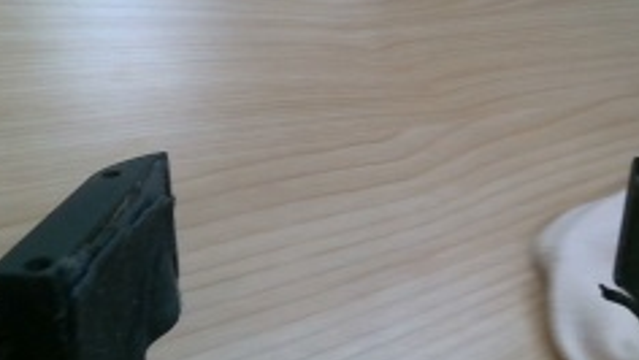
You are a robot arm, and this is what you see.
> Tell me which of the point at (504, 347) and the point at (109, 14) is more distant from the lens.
the point at (109, 14)
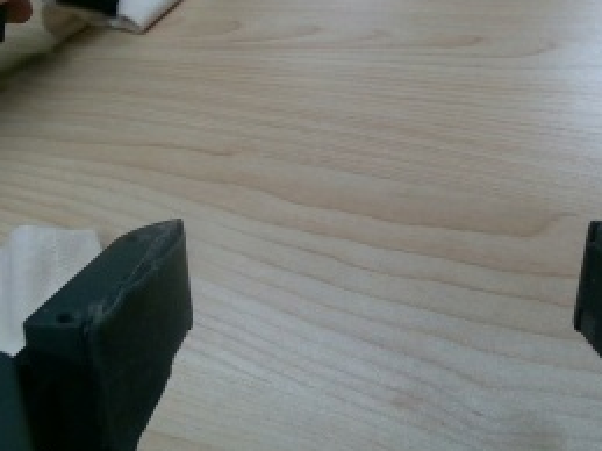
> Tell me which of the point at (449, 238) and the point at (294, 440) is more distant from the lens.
the point at (449, 238)
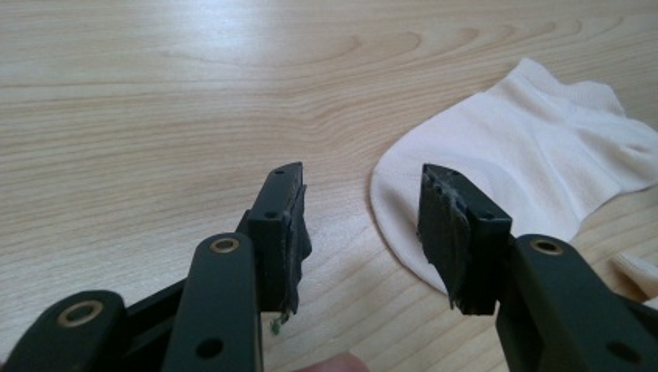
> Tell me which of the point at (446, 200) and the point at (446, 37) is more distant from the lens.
the point at (446, 37)
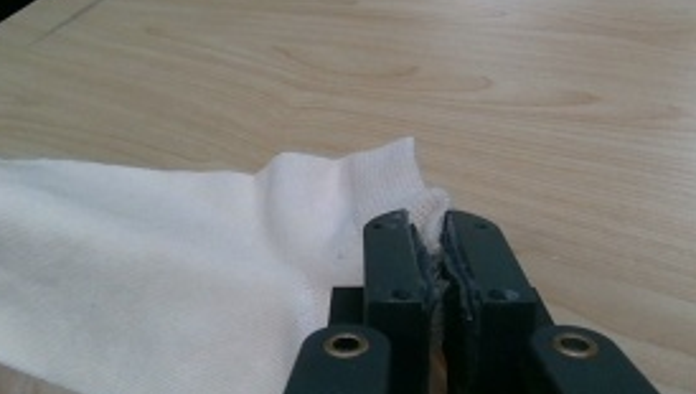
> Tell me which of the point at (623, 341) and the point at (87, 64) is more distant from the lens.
the point at (87, 64)
